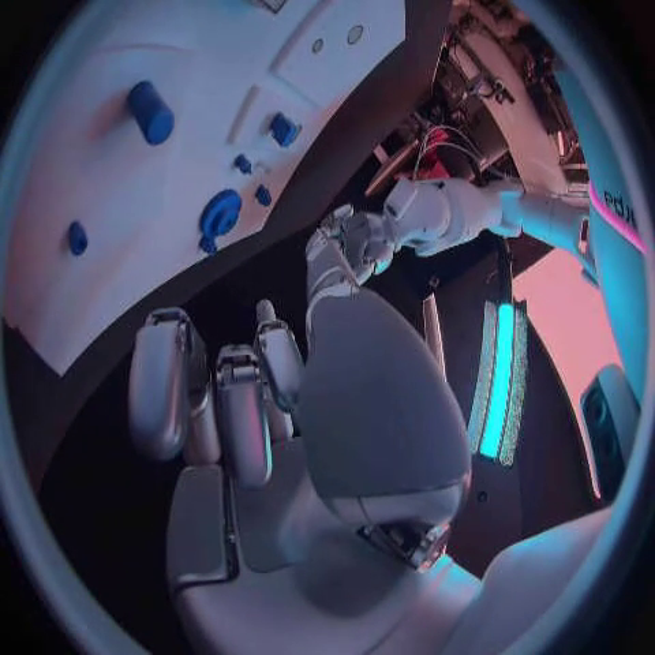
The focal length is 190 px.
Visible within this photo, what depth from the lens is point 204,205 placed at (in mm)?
168

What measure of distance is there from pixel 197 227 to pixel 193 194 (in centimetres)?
5.0

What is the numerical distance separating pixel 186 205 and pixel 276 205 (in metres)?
0.225

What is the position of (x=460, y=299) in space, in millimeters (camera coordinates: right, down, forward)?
(1897, -309, 2110)

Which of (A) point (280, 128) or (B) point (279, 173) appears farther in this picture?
(B) point (279, 173)

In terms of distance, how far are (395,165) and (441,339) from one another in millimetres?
1669

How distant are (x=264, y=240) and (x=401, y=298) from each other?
5.934 feet

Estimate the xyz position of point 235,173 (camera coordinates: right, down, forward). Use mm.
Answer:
(-104, -145, 173)

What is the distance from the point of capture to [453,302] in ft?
7.128

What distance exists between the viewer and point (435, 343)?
1.908m

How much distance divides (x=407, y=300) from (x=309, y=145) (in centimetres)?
208.1

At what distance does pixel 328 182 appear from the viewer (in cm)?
46.1

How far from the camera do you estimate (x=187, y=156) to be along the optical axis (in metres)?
0.102

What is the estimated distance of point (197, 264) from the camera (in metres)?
0.254

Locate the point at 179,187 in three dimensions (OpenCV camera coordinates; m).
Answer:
(-0.133, -0.103, 0.119)

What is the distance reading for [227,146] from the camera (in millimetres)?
132

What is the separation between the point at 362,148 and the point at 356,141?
8.2cm

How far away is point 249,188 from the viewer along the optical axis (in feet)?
0.722

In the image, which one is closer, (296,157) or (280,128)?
(280,128)

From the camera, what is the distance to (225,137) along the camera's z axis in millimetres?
121
